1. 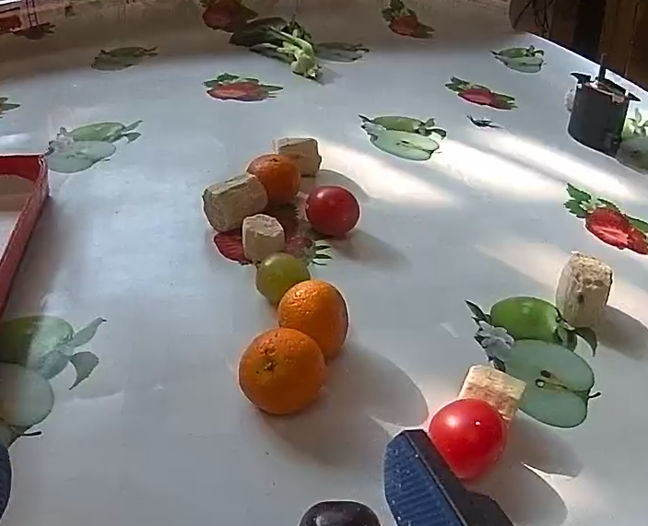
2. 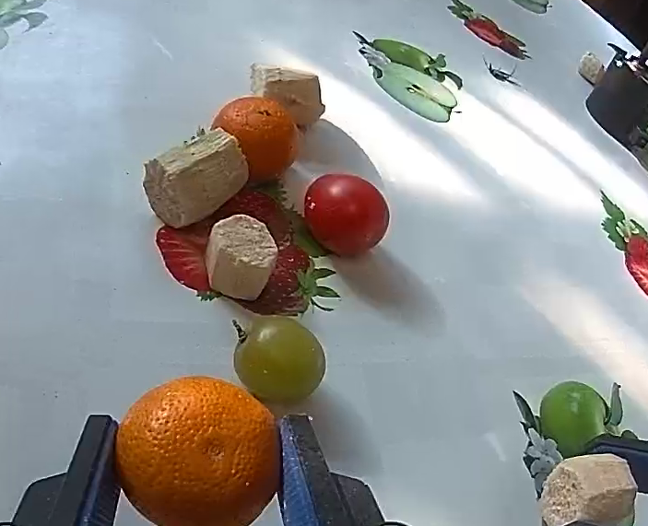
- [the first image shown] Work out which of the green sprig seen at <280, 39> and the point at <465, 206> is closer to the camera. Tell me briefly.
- the point at <465, 206>
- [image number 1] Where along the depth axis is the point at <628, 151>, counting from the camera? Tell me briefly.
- About 52.9 cm.
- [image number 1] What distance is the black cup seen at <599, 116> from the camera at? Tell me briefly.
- The black cup seen at <599, 116> sits about 50.4 cm away.
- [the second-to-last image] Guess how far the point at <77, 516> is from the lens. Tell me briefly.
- About 18.4 cm from the camera.
